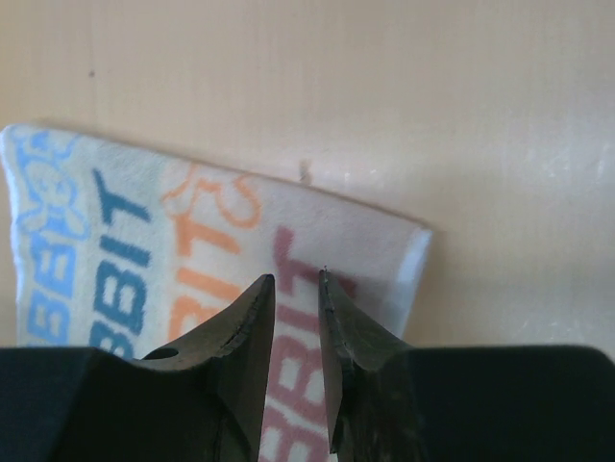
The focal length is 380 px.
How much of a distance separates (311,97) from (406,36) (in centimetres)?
4.7

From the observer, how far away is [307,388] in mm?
174

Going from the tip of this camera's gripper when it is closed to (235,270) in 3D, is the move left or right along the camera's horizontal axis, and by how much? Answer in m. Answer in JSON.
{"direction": "left", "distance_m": 0.030}

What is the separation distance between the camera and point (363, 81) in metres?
0.162

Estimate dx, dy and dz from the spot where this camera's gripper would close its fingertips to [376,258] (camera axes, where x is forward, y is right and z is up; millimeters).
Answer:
(9, 33, 9)

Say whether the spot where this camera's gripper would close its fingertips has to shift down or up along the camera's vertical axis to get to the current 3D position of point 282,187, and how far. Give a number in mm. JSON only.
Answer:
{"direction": "up", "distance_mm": 41}

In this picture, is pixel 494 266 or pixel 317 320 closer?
pixel 494 266

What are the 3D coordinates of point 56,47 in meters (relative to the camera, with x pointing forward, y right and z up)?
(0.237, -0.160, 0.117)

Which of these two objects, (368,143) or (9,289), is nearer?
(368,143)

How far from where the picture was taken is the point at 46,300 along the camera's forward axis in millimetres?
250

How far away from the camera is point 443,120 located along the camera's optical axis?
151 millimetres

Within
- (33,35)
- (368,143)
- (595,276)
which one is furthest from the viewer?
(33,35)

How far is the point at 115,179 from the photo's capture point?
209 millimetres

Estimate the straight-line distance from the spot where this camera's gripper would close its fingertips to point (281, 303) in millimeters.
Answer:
30

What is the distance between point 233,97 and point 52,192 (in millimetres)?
133

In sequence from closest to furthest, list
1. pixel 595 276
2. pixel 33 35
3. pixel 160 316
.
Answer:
pixel 595 276 < pixel 160 316 < pixel 33 35

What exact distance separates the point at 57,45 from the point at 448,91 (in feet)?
0.785

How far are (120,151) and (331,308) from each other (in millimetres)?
163

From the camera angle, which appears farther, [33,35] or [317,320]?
[33,35]

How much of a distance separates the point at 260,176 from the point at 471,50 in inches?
4.02

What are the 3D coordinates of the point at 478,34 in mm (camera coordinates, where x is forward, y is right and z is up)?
(145, 65, 77)

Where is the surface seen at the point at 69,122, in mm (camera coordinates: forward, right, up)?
(237, -151, 70)

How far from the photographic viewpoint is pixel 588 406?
0.100ft

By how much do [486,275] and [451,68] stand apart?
82 mm

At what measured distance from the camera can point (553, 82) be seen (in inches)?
5.34

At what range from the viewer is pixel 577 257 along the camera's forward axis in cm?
13.5

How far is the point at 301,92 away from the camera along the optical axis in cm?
17.4
